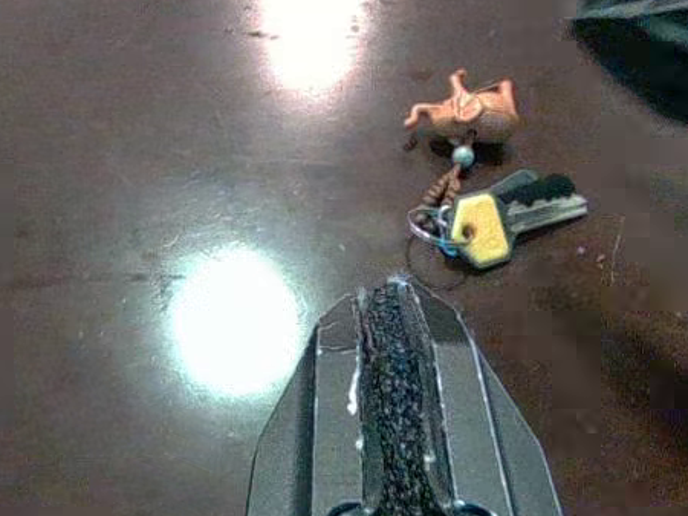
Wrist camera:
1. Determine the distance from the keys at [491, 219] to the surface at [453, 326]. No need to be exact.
101mm
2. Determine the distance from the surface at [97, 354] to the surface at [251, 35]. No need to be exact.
134mm
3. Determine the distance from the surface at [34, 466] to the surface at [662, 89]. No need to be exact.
162mm
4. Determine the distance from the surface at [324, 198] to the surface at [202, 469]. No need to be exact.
87mm
